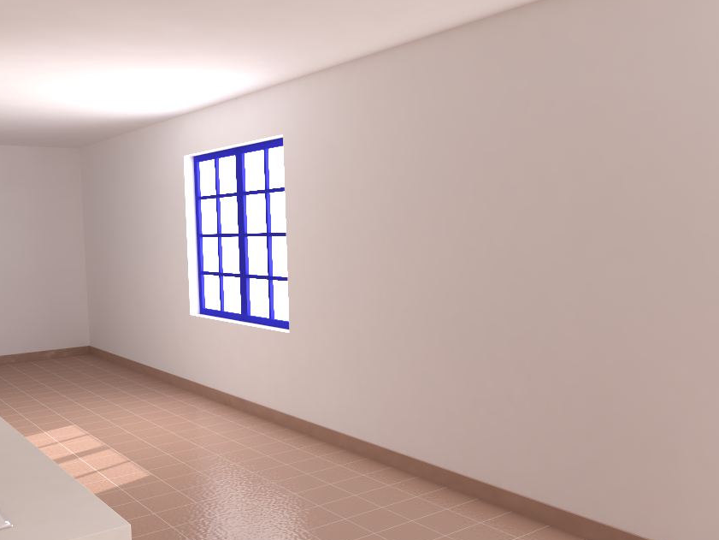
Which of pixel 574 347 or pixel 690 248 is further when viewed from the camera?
pixel 574 347

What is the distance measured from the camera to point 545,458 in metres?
3.67

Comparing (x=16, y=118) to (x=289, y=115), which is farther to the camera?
(x=16, y=118)

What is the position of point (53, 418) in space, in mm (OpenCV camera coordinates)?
(-2446, 1189, 6071)

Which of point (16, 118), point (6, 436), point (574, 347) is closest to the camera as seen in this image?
point (6, 436)

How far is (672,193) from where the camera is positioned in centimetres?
307

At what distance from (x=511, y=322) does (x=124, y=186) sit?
5.49 metres

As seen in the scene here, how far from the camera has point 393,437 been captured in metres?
4.61

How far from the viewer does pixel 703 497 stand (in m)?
3.03

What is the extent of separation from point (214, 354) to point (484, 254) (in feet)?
11.0

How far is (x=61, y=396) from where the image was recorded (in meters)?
6.90

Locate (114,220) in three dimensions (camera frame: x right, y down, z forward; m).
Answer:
(-2.70, -0.54, 8.37)

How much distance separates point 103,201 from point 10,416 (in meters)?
3.11

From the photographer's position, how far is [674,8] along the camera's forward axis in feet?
9.91

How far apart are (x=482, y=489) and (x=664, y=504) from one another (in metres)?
1.07

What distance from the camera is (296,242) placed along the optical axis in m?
5.38

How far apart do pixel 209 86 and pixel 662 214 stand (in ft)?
11.4

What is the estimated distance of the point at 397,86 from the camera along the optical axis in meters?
4.40

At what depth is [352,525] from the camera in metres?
3.72

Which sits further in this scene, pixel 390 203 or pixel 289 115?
pixel 289 115

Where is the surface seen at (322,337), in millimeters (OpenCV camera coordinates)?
(-251, 462, 5180)

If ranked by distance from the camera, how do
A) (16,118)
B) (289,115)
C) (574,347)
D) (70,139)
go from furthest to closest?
(70,139), (16,118), (289,115), (574,347)

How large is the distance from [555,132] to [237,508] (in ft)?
8.20
